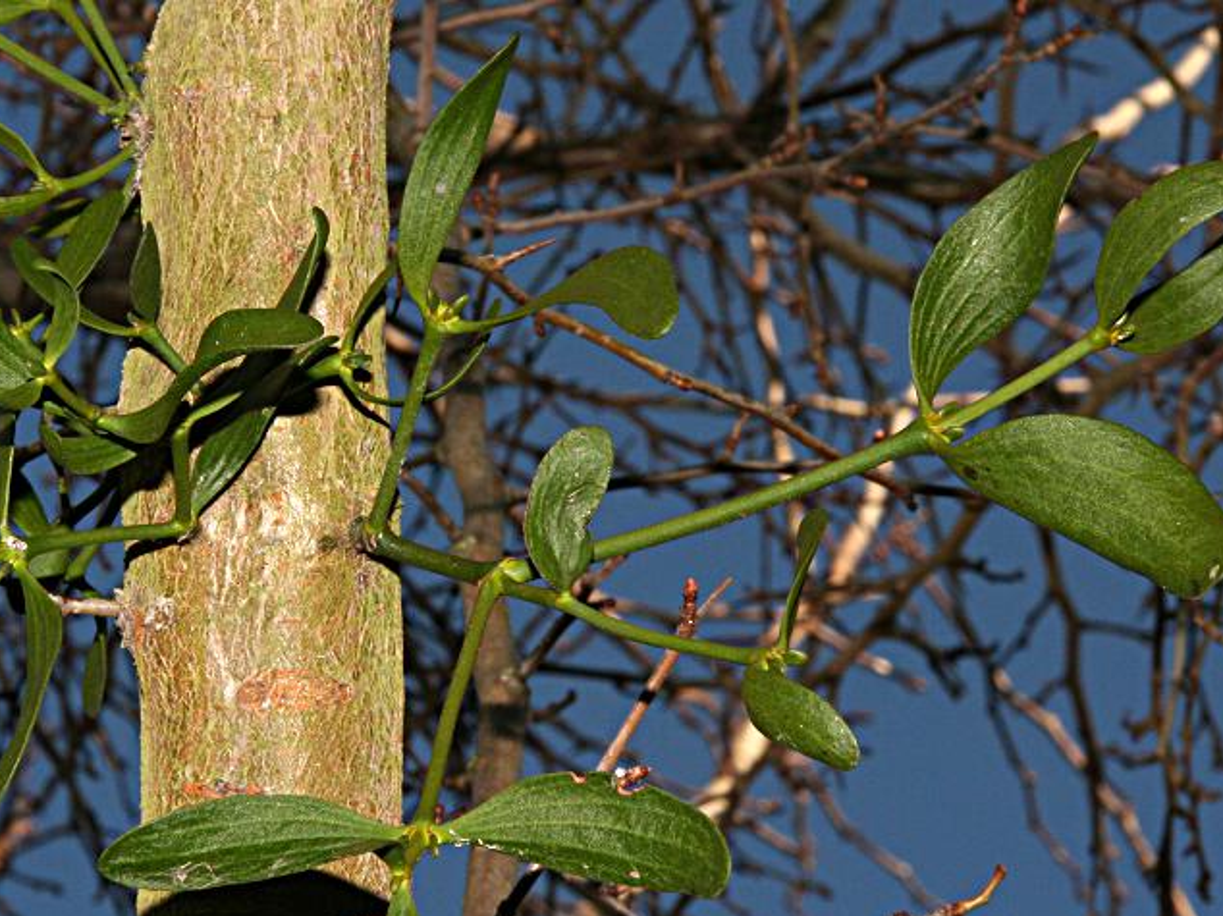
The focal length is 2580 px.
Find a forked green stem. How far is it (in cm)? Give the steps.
Location: (458, 695)
Edges: (419, 822), (494, 569)
Apparent size = √((494 - 419)² + (822 - 569)²) = 264 px
Physical size ≈ 3.5 cm
Distance = focal length × physical size / apparent size = 2580 × 3.5 / 264 = 34.2 cm
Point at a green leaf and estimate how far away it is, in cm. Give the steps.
Location: (240, 841)
Edges: (97, 864), (402, 830)
Apparent size = √((402 - 97)² + (864 - 830)²) = 307 px
Physical size ≈ 4.0 cm
Distance = focal length × physical size / apparent size = 2580 × 4.0 / 307 = 33.6 cm
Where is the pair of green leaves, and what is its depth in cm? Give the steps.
Location: (504, 826)
Edges: (99, 861), (718, 832)
Apparent size = √((718 - 99)² + (861 - 832)²) = 620 px
Physical size ≈ 8.1 cm
Distance = focal length × physical size / apparent size = 2580 × 8.1 / 620 = 33.7 cm
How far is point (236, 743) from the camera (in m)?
0.364
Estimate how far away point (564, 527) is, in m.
0.345
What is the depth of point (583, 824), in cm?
33.9
